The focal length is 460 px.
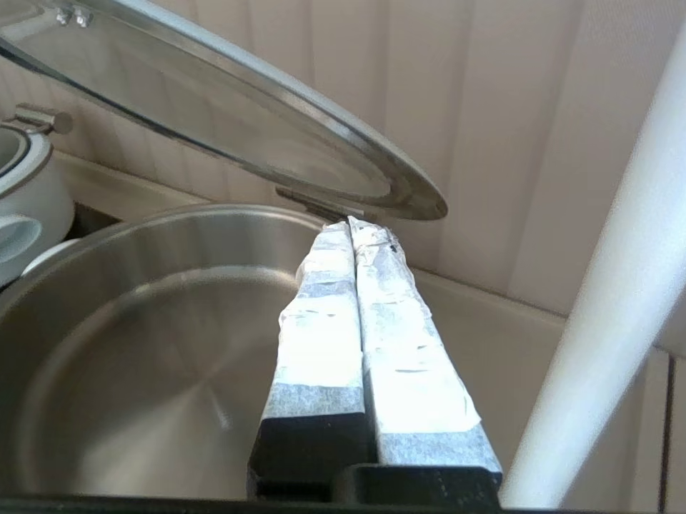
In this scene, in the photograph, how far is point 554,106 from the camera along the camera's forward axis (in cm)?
34.4

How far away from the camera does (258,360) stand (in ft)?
1.376

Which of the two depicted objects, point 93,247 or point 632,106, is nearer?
point 632,106

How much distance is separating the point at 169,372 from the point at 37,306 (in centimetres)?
12.4

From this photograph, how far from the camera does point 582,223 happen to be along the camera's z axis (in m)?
0.382

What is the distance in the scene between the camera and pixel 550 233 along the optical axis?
15.73 inches

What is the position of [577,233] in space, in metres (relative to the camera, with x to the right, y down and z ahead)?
(0.193, -0.020, 0.388)

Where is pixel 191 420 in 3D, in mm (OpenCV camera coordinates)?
(-128, 137, 373)

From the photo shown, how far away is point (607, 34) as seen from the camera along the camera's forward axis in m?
0.304

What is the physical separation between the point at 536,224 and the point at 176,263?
338 mm

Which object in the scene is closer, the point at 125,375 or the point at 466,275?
the point at 125,375

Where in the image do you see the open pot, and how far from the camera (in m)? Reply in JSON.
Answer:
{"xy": [127, 357], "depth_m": 0.407}

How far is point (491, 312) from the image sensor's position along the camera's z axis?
1.516 ft

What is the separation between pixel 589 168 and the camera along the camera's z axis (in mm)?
355

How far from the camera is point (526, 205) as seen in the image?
39.8cm

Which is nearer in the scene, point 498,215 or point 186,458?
point 186,458

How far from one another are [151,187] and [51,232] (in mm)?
170

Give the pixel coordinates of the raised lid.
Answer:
(227,107)

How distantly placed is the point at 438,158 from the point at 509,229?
3.54 inches

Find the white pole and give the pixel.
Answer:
[627, 250]
